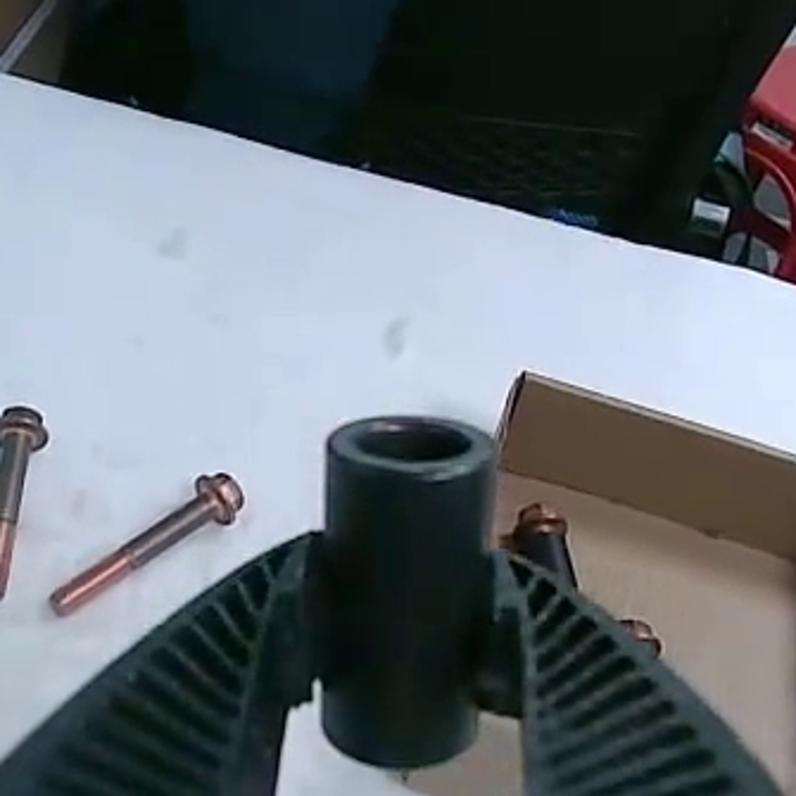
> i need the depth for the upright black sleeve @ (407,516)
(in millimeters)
Looks like 122 millimeters.
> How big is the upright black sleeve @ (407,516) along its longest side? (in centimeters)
My estimate is 4.4 centimeters.
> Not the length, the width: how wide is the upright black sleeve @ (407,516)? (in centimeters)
Around 2.0 centimeters across.
